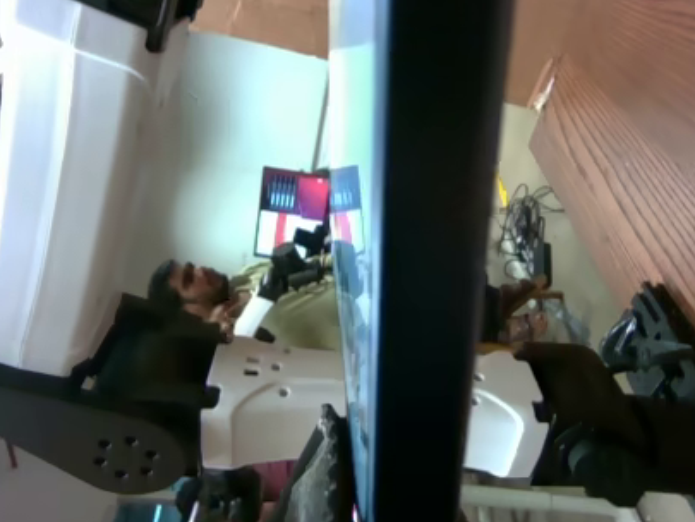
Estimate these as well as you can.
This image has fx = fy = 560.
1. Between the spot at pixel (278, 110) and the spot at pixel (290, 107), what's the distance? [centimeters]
approx. 9.3 centimeters
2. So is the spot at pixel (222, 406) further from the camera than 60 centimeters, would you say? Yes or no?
no
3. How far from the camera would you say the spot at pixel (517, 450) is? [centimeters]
approx. 31.9 centimeters
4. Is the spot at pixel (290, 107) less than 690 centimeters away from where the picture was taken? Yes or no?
yes
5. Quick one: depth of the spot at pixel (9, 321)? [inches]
approx. 10.8 inches
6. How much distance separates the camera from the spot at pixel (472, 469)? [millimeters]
approx. 345 millimeters
